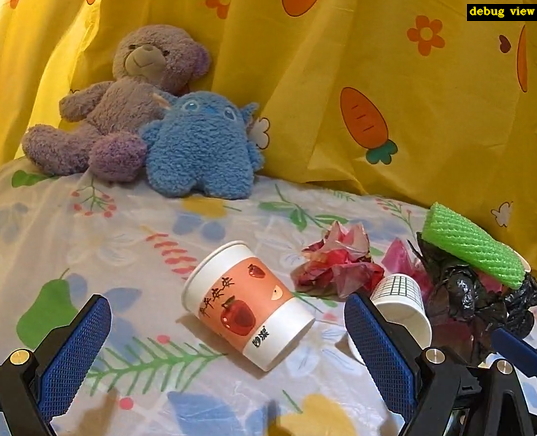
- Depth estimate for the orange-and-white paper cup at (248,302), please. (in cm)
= 18.0
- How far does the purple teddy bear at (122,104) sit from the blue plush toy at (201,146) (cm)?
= 20.2
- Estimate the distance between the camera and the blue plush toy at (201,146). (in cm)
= 40.2
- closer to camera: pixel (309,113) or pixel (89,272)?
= pixel (89,272)
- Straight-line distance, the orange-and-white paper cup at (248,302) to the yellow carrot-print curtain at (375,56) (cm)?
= 49.5
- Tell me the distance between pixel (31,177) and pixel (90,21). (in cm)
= 35.4
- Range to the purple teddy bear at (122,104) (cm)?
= 45.0
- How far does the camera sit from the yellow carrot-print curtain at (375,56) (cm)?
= 45.4
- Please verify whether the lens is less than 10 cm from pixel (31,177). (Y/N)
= N
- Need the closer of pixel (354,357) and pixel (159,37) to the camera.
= pixel (354,357)
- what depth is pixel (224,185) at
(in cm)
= 41.8
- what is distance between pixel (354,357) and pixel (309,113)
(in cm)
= 35.2
